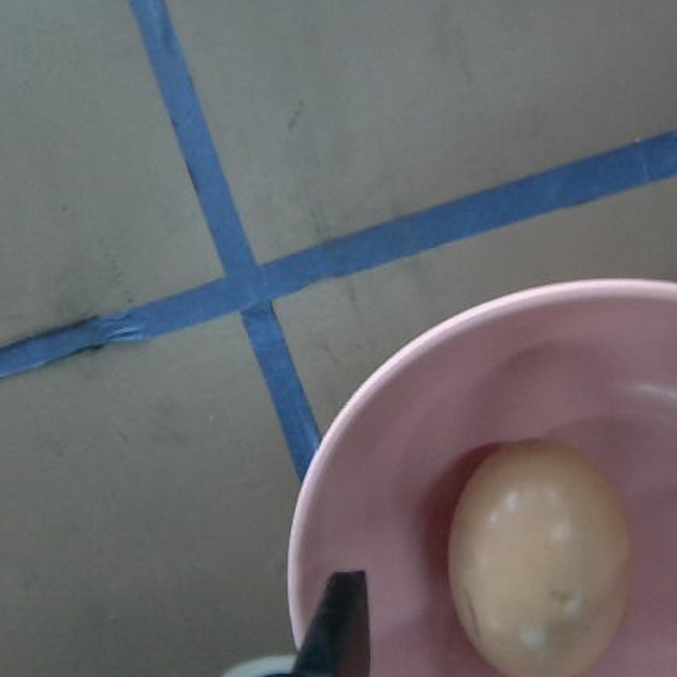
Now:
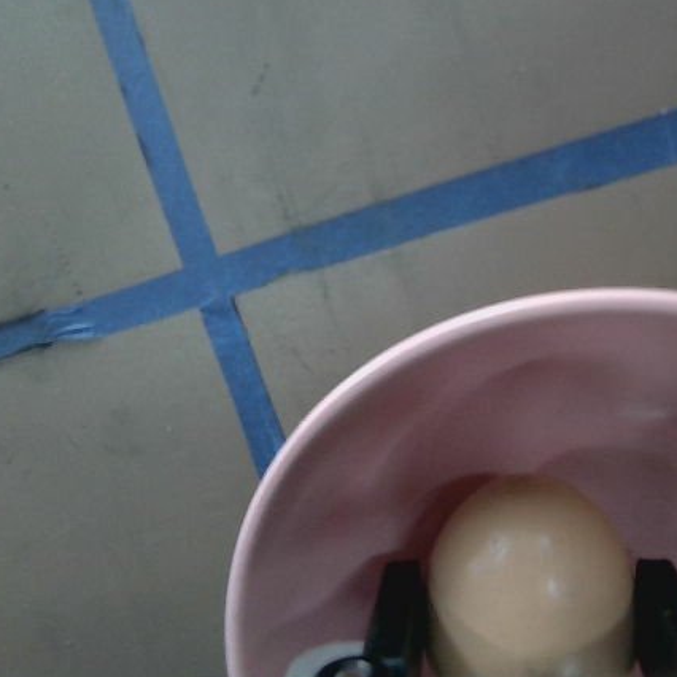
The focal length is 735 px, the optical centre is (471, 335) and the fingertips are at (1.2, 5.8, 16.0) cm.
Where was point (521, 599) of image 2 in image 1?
[533, 548]
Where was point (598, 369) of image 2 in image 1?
[589, 354]
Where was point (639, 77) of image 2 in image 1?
[617, 111]
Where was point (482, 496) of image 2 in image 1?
[497, 459]
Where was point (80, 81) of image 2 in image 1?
[134, 116]
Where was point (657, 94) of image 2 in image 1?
[632, 126]
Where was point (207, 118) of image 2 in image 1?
[249, 147]
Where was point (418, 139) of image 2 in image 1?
[433, 164]
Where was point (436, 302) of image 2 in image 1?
[448, 302]
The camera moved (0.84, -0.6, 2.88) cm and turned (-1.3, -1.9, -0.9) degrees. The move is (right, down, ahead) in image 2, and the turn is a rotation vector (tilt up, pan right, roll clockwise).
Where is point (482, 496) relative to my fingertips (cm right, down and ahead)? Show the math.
Same point in image 1: (497, 459)
Lens distortion: small
With the camera's turn undone = (497, 459) rotated by (1.3, 1.9, 0.9) degrees = (519, 443)
Shift in y = 443 - 496 = -53 px
Pixels from centre = 443 - 335 = 108 px
Depth = (focal length * move down - pixels from centre * move ahead) / shift = (735 * (-0.6) - 108 * 2.88) / (-53) = (-441 - 311.04) / (-53) = -752.04 / (-53) = 14.2 cm
Right of the camera = (x - centre x) * depth / focal length = (482 - 471) * 14.2 / 735 = 0.2 cm
Down from the camera = (y - centre y) * depth / focal length = (496 - 335) * 14.2 / 735 = 3.1 cm
From the fingertips = (right, down, depth) - fingertips = (0.2, 3.1, 14.2) - (1.2, 5.8, 16.0) = (-1.0, -2.7, -1.8) cm
Between the fingers? no
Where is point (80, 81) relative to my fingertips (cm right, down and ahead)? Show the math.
Same point in image 1: (134, 116)
Lens distortion: small
With the camera's turn undone = (134, 116) rotated by (1.3, 1.9, 0.9) degrees = (164, 96)
Shift in x = 164 - 80 = 84 px
Pixels from centre = 164 - 471 = -307 px
Depth = (focal length * move right - pixels from centre * move ahead) / shift = (735 * 0.84 - (-307) * 2.88) / 84 = (617.4 - (-884.16)) / 84 = 1501.56 / 84 = 17.9 cm
Right of the camera = (x - centre x) * depth / focal length = (80 - 471) * 17.9 / 735 = -9.5 cm
Down from the camera = (y - centre y) * depth / focal length = (81 - 335) * 17.9 / 735 = -6.2 cm
From the fingertips = (right, down, depth) - fingertips = (-9.5, -6.2, 17.9) - (1.2, 5.8, 16.0) = (-10.7, -12.0, 1.9) cm
Between the fingers? no
